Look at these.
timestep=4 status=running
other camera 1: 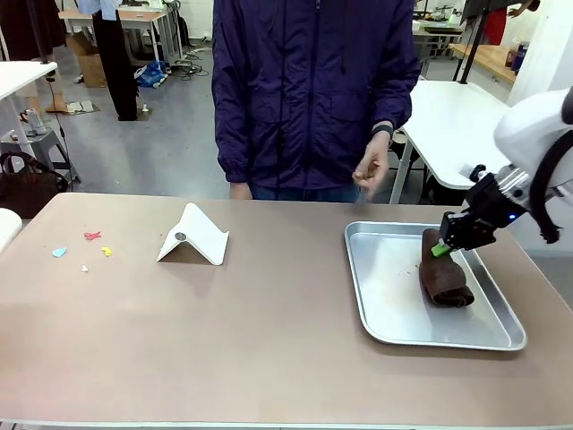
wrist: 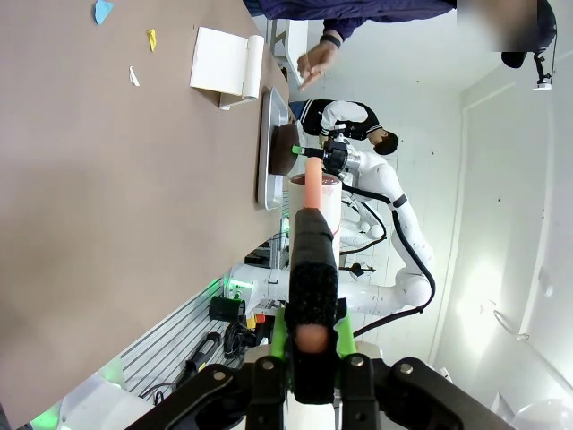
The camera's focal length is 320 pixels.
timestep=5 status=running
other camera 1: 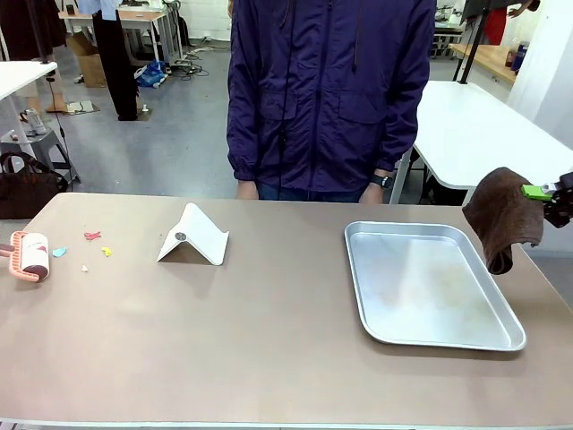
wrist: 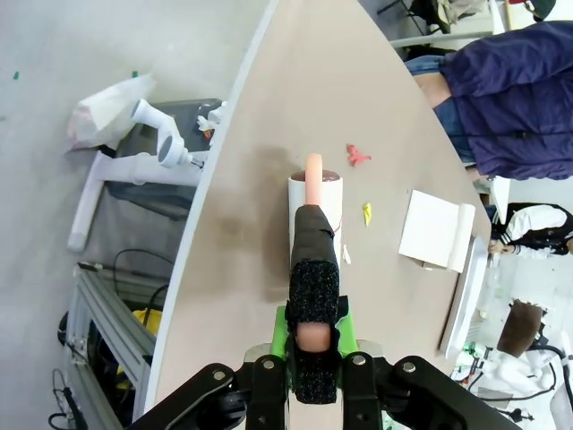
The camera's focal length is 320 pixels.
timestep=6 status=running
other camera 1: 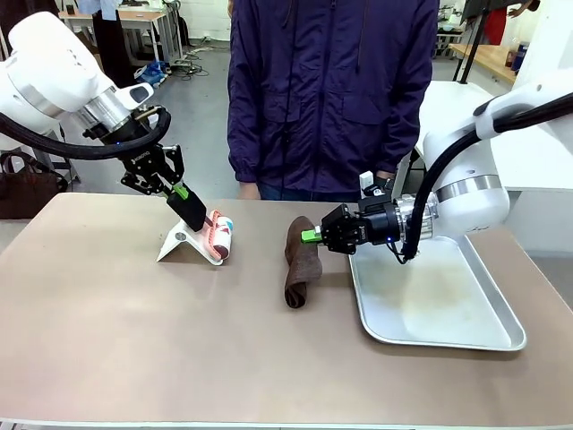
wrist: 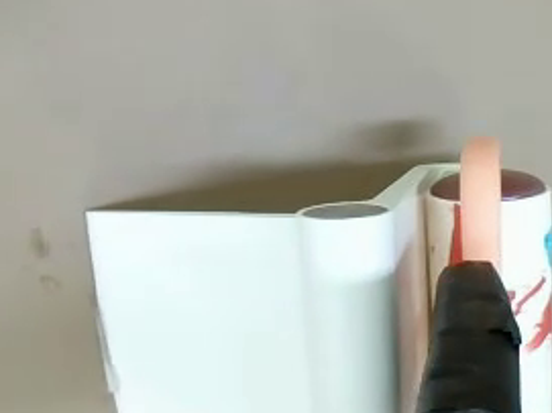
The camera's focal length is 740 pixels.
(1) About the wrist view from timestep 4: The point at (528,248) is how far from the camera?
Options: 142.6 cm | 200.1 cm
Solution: 200.1 cm
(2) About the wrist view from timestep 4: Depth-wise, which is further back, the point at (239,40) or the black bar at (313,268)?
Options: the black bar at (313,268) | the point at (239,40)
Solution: the point at (239,40)
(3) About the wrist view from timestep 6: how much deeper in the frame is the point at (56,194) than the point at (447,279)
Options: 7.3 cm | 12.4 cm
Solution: 7.3 cm
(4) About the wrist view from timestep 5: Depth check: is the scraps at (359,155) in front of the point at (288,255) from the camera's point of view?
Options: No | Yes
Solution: No
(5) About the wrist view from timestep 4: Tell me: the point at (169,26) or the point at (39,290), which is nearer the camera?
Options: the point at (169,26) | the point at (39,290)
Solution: the point at (39,290)
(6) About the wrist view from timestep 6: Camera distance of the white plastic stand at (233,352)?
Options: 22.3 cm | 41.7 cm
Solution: 22.3 cm
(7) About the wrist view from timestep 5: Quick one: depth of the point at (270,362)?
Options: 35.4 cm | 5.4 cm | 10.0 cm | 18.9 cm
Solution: 10.0 cm
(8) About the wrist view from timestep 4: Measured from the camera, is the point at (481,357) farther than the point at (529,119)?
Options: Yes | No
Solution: Yes
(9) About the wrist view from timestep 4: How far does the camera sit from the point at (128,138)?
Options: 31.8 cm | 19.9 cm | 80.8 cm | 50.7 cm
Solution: 31.8 cm
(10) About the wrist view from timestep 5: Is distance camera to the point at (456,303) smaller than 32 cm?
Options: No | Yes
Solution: No
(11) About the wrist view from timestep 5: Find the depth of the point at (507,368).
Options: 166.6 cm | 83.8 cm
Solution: 166.6 cm
